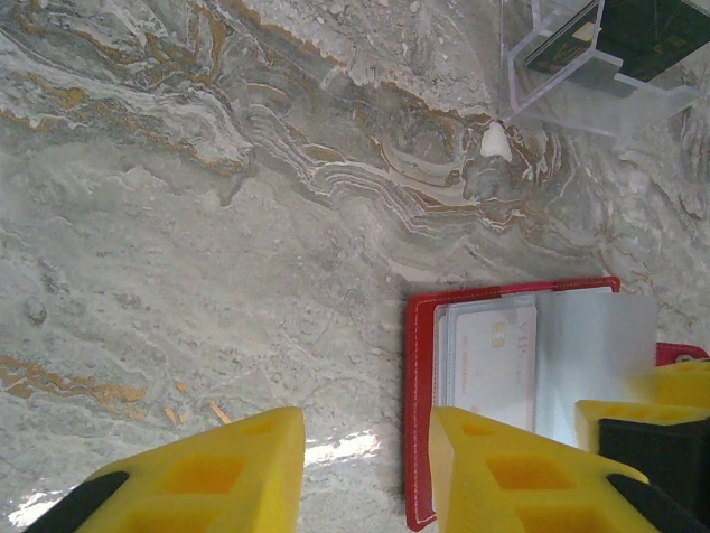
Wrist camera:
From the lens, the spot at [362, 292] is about 179 millimetres away.
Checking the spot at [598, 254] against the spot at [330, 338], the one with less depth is the spot at [330, 338].
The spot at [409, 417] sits 189 millimetres from the camera.
